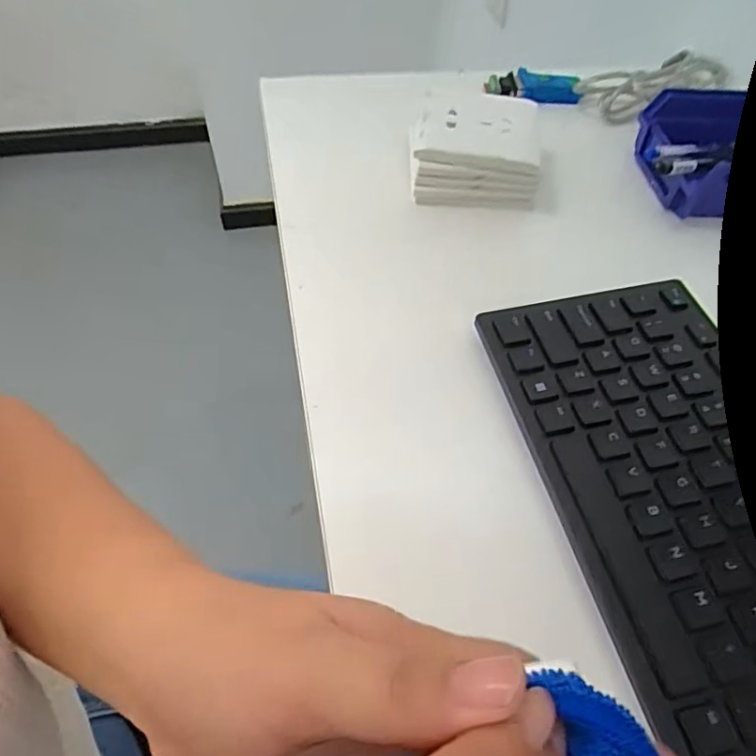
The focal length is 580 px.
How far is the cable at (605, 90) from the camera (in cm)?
48.7
